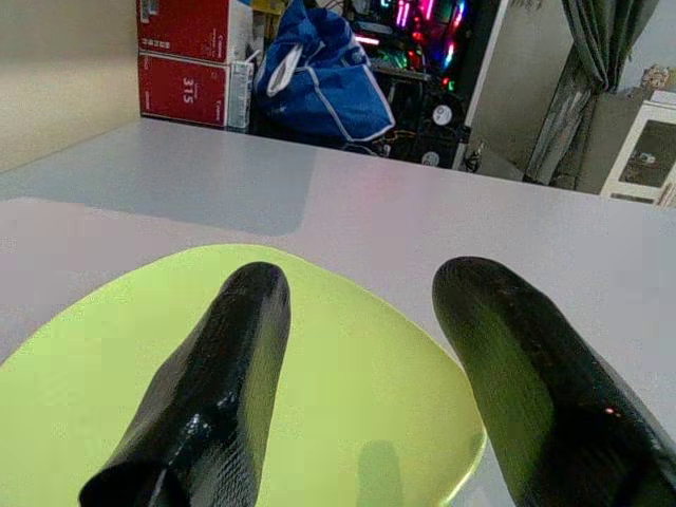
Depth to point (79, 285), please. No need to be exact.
Roughly 11 inches.
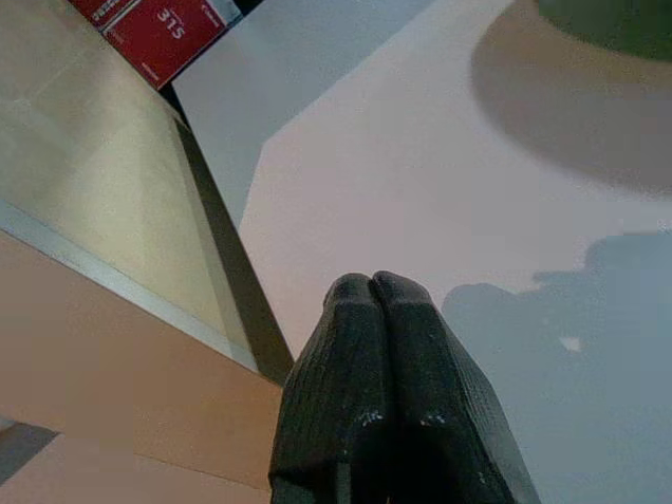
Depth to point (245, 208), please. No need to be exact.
Roughly 13 inches.
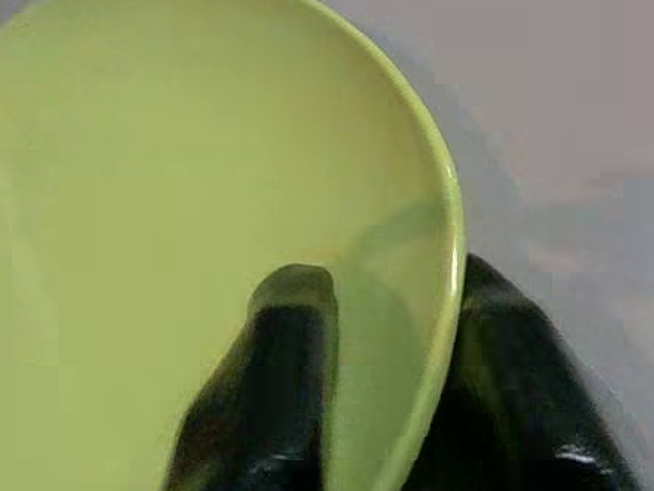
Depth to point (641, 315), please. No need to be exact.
Roughly 4 inches.
